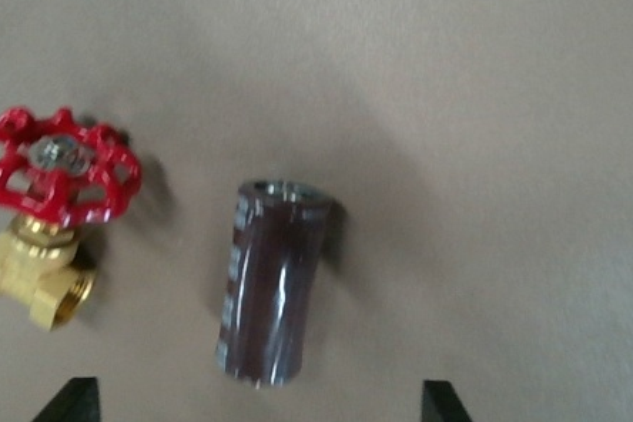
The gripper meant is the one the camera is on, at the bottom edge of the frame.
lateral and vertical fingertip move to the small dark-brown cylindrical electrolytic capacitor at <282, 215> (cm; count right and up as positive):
0.7, 5.8
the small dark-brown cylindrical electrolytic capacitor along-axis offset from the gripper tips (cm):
0.6
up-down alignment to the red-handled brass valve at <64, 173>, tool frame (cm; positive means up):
7.0
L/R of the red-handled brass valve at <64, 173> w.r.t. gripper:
left
